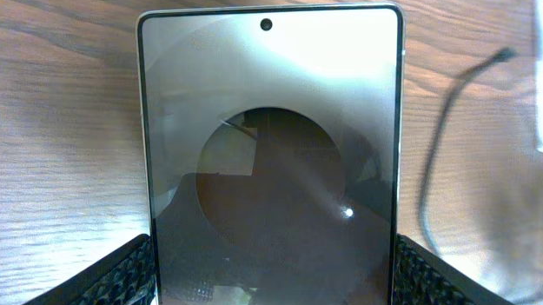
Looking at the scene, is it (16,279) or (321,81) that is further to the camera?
(16,279)

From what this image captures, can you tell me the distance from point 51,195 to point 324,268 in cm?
14.7

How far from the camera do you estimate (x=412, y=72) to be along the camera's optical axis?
26.5 centimetres

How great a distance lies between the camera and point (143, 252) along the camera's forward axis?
0.09 meters

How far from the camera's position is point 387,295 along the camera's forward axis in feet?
0.31

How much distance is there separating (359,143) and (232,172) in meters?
0.04

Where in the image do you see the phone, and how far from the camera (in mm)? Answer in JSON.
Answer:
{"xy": [270, 126], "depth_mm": 87}

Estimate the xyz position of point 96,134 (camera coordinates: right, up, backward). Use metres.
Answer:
(-0.099, 0.010, -0.158)

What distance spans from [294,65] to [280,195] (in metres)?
0.04

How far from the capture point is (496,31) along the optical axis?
32.5 centimetres

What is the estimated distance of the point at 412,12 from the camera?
0.27 meters

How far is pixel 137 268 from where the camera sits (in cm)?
8.7

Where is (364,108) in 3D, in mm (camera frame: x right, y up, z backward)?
(28, 13, -85)

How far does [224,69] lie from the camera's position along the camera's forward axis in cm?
8.4

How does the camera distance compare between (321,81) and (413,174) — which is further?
(413,174)

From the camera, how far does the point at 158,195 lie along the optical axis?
0.09m
